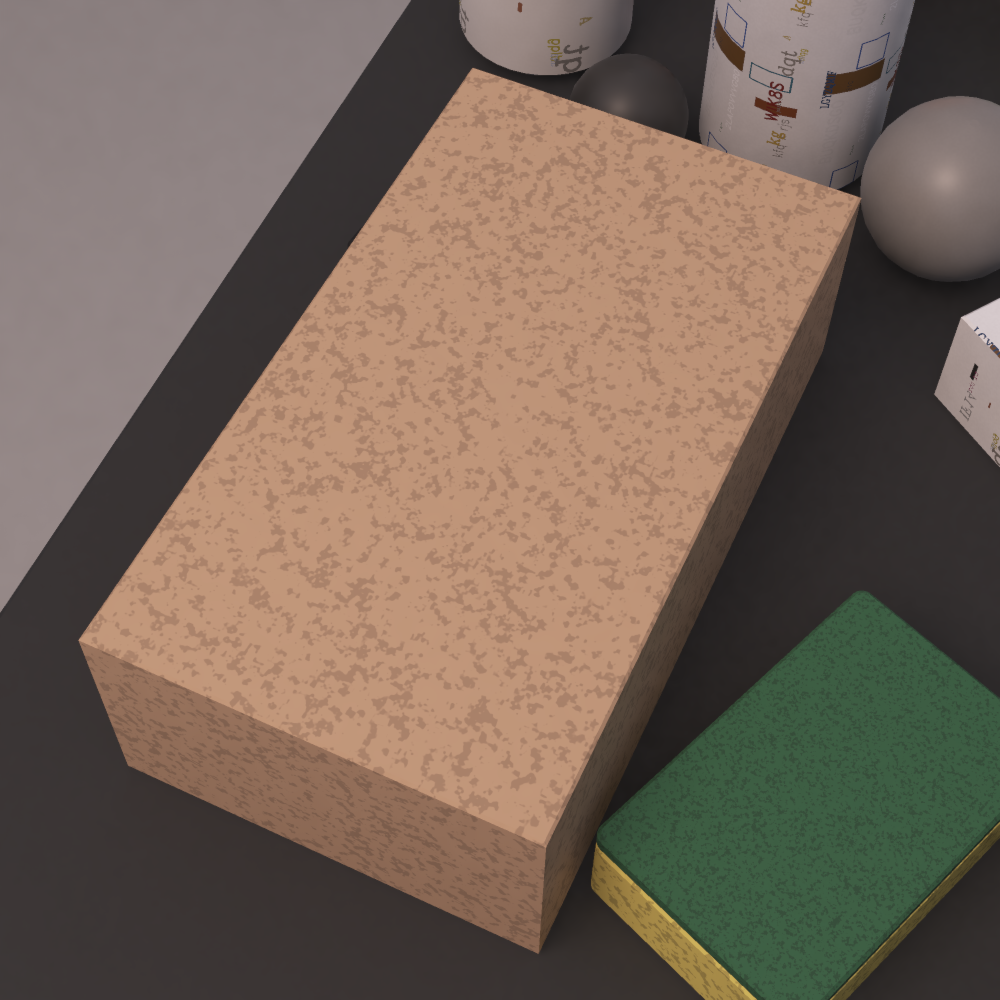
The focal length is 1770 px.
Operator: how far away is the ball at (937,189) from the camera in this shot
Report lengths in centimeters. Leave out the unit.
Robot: 52.5
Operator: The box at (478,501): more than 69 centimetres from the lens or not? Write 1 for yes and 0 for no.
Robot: 0
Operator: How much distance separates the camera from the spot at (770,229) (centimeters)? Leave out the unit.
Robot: 48.6
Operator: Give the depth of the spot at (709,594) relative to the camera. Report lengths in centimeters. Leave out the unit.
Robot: 50.3
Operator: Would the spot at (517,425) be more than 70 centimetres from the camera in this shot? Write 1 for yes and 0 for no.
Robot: 0
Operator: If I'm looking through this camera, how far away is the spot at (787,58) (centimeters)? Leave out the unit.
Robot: 53.2
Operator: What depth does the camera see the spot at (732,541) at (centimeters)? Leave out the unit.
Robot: 51.0
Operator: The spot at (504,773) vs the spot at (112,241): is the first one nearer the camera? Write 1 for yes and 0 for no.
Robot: 1
